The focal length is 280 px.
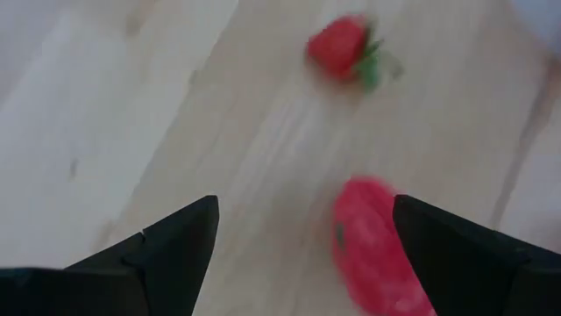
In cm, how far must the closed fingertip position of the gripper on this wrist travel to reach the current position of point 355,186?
3.5

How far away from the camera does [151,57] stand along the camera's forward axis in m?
0.17

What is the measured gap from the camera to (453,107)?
0.17 m

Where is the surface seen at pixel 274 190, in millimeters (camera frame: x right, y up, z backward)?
(-5, -17, -162)

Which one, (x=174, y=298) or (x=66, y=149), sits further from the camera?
(x=66, y=149)

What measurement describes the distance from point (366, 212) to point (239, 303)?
0.09 m

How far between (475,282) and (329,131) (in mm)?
112

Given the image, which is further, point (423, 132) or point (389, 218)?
point (423, 132)

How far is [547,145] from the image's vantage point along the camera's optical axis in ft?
0.55

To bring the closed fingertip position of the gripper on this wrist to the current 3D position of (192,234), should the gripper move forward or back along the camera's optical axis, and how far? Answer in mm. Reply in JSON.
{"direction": "back", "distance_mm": 27}

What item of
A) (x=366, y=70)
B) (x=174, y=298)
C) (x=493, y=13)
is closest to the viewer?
(x=174, y=298)

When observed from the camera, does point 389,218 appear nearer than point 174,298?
No

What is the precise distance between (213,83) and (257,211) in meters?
0.08

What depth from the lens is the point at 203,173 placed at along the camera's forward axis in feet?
0.53

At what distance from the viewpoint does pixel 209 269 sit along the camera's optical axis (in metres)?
0.15

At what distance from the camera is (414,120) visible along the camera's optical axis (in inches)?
6.67

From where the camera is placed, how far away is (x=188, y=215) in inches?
3.40

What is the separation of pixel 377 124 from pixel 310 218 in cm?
6.8

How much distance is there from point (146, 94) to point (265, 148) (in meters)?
0.08

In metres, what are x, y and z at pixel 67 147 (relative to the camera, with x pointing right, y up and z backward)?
(-0.124, 0.008, -0.162)

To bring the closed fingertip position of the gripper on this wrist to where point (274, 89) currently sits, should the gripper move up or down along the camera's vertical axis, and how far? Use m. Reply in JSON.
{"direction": "up", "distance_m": 0.062}

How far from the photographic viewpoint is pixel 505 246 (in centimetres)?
6.5

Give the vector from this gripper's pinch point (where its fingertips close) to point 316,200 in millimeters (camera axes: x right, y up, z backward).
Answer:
(9, -4, -52)

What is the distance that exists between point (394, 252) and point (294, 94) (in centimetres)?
10.1

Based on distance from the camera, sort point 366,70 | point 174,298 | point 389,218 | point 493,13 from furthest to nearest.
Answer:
point 493,13, point 366,70, point 389,218, point 174,298

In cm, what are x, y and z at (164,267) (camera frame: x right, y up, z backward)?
(-2.9, -2.6, -6.8)

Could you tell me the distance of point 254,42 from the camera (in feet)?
0.57
